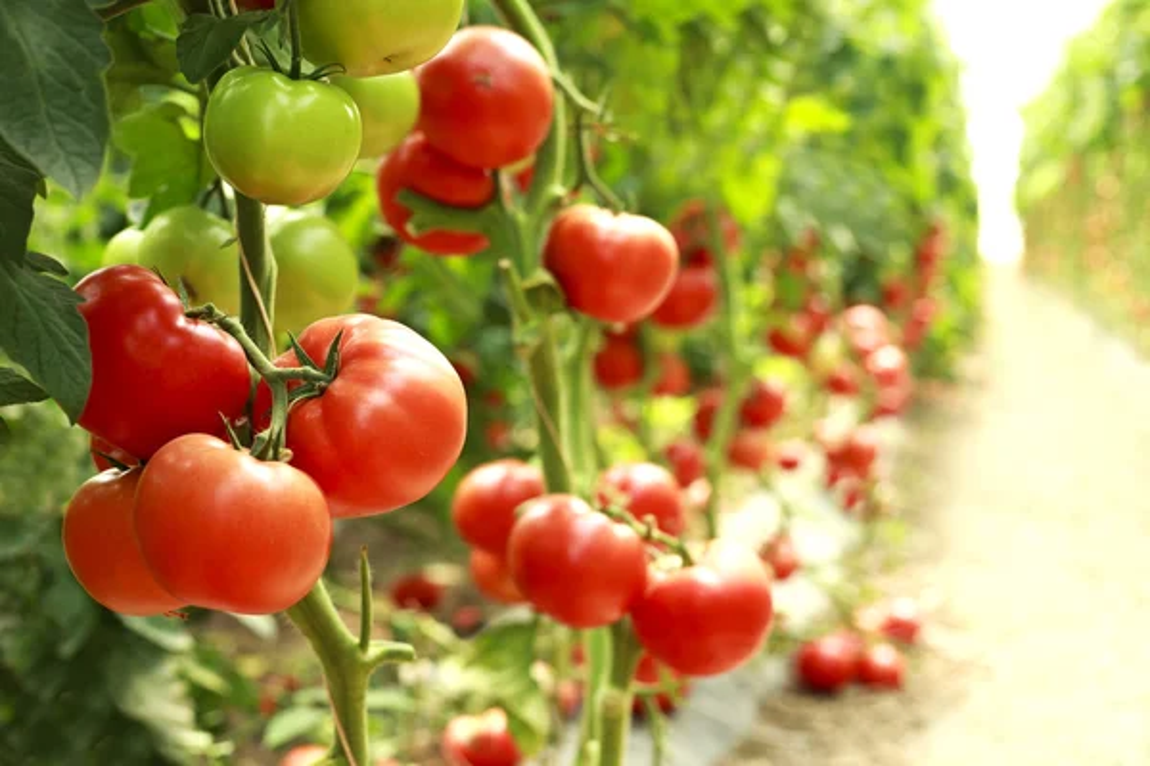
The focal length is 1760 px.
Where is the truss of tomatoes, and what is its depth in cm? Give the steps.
Location: (225, 489)
Edge pixels: (71, 500), (462, 405)
Size in pixels = √((462 − 71)² + (500 − 405)²) = 402 px
True size ≈ 15.7 cm
Distance = focal length × true size ÷ size in pixels = 1760 × 15.7 ÷ 402 = 68.7 cm
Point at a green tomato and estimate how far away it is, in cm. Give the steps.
Location: (280, 136)
Edge pixels: (206, 115), (357, 157)
Size in pixels = √((357 − 206)² + (157 − 115)²) = 157 px
True size ≈ 6.1 cm
Distance = focal length × true size ÷ size in pixels = 1760 × 6.1 ÷ 157 = 68.4 cm
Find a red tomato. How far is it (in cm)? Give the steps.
Location: (376, 416)
Edge pixels: (374, 316), (380, 512)
Size in pixels = √((380 − 374)² + (512 − 316)²) = 196 px
True size ≈ 7.8 cm
Distance = focal length × true size ÷ size in pixels = 1760 × 7.8 ÷ 196 = 70.0 cm
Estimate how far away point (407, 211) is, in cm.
102.6
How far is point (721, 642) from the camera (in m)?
1.020
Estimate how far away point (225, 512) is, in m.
0.653
